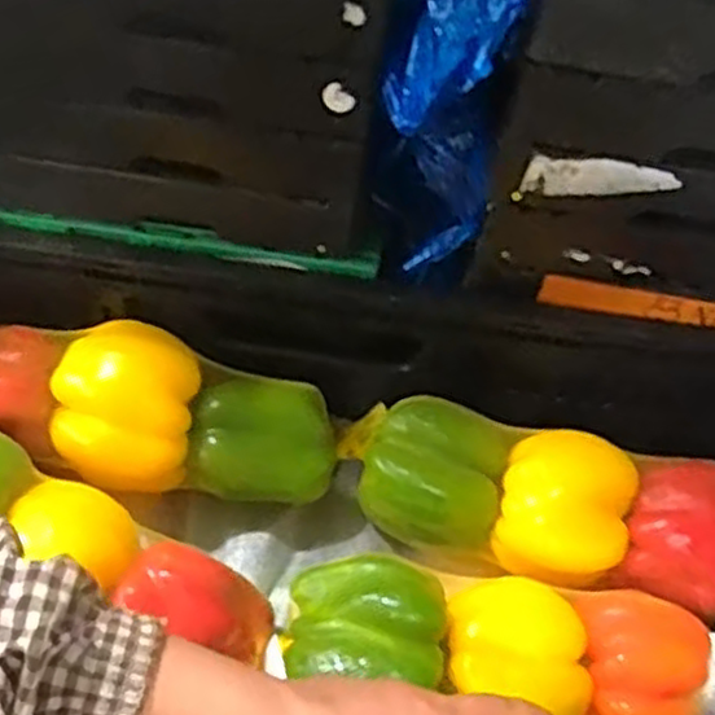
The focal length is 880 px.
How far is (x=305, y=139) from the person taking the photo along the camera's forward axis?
1.562ft

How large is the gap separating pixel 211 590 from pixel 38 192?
0.26 metres

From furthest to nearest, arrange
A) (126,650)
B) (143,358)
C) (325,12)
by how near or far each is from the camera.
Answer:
1. (143,358)
2. (325,12)
3. (126,650)

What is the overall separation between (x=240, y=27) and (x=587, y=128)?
17.3cm

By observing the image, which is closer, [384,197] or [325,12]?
[325,12]

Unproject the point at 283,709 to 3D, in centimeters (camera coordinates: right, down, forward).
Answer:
(-2.9, 13.8, 32.8)

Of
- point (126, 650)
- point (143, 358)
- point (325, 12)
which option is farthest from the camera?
point (143, 358)

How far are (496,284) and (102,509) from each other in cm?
26.1

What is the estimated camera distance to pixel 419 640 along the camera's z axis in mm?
438

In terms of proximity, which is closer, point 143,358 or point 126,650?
point 126,650

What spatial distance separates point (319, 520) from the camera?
58.4 centimetres

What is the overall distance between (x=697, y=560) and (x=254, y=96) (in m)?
0.35

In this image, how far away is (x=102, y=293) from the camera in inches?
21.17

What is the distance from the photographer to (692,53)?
42.5 cm

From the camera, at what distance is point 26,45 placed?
462 millimetres

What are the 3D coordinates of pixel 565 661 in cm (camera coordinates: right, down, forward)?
(10.9, 16.1, 45.3)

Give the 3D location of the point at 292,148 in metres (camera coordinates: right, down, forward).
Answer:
(-0.036, -0.105, 0.479)

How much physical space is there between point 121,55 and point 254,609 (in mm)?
298

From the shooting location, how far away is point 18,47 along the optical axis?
0.46 metres

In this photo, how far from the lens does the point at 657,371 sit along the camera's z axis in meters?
0.55

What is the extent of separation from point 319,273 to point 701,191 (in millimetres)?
206

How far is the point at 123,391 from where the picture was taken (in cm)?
50.2
